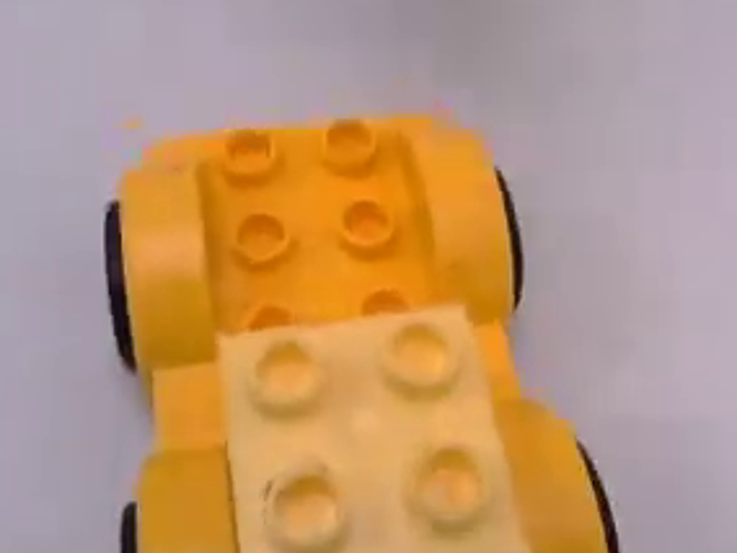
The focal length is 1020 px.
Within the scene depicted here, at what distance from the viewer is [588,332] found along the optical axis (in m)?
0.173

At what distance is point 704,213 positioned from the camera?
18.6cm

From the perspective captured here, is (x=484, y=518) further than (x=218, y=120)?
No

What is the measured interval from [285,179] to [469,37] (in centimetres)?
6.7

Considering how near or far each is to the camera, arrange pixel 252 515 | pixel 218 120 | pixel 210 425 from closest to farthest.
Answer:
pixel 252 515
pixel 210 425
pixel 218 120

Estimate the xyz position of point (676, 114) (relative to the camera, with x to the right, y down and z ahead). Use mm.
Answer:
(61, -32, 198)

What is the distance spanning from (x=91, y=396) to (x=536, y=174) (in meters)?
0.088

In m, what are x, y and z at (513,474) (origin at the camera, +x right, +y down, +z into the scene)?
(0.018, 0.024, 0.125)

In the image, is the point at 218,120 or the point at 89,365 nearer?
the point at 89,365

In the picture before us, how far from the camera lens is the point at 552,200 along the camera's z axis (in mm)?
187

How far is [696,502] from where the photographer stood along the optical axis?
0.159 metres

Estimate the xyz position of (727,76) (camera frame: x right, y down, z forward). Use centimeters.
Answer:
(7.4, -4.1, 20.4)

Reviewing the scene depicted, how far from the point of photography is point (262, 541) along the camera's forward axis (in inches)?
4.46

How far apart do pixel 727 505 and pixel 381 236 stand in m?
0.068

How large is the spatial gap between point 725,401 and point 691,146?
54mm

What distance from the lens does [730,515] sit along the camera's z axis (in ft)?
0.518

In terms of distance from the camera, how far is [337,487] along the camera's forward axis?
4.49 inches

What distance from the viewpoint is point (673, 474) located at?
0.161 m

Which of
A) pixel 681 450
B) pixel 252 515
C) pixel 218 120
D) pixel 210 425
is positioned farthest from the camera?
pixel 218 120

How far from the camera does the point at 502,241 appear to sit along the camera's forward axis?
0.481ft

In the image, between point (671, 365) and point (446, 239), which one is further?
point (671, 365)

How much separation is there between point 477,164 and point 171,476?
0.204ft

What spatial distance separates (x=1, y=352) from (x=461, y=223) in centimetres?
7.8
